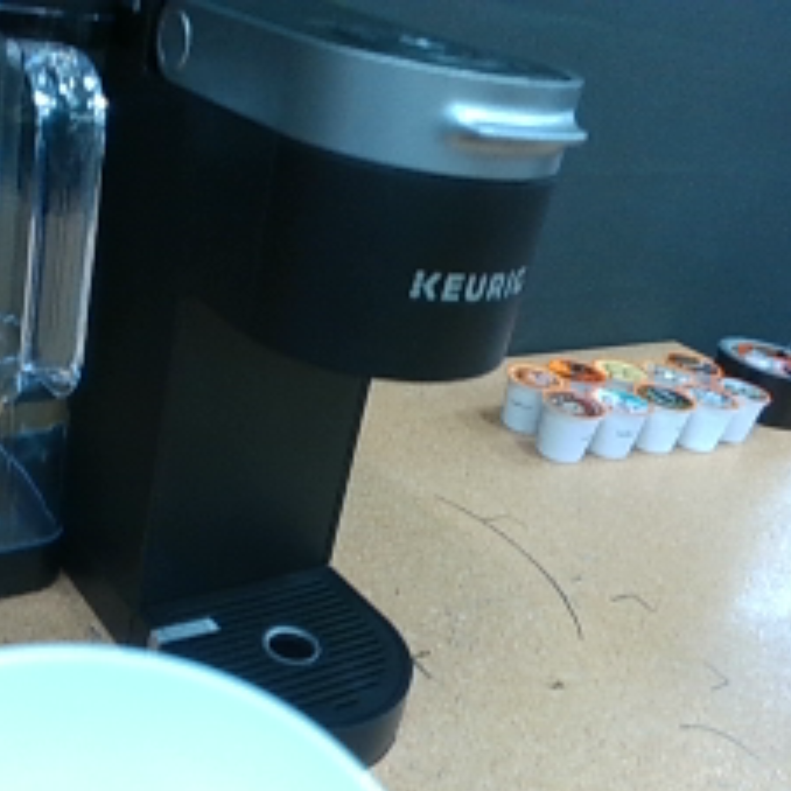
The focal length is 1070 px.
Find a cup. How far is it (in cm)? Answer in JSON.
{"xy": [572, 411], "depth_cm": 81.3}
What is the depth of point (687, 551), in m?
0.73
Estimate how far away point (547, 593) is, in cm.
65.4
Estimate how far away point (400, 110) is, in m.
0.35
